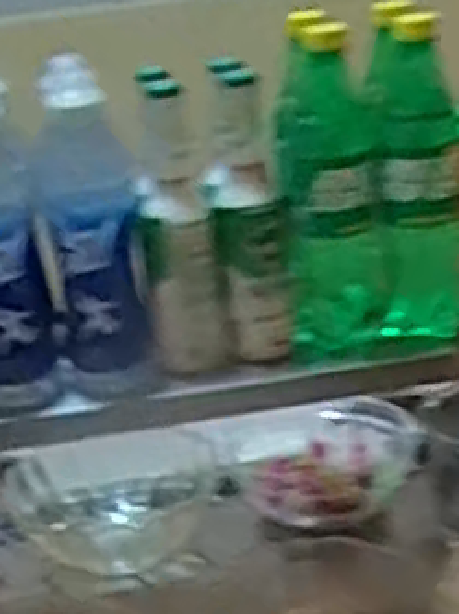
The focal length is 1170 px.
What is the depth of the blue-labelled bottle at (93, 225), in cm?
89.9
